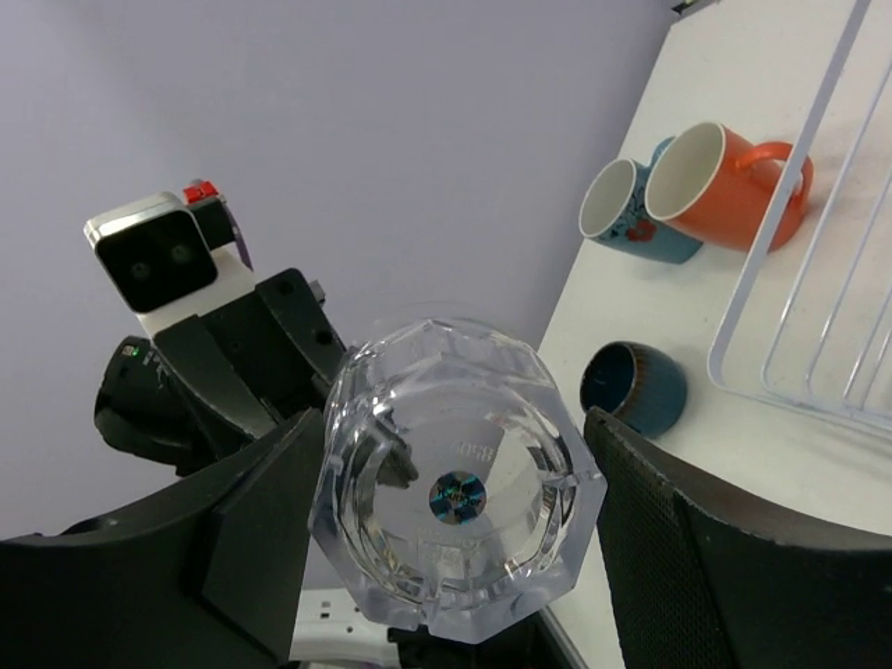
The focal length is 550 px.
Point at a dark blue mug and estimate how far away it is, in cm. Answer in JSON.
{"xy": [633, 382], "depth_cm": 45.6}
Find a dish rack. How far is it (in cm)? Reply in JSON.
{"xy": [803, 337], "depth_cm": 39.4}
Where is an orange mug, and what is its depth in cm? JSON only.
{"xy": [714, 181], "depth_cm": 38.7}
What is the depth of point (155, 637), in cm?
6.6
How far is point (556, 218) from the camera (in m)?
0.77
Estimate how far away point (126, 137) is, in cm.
61.1
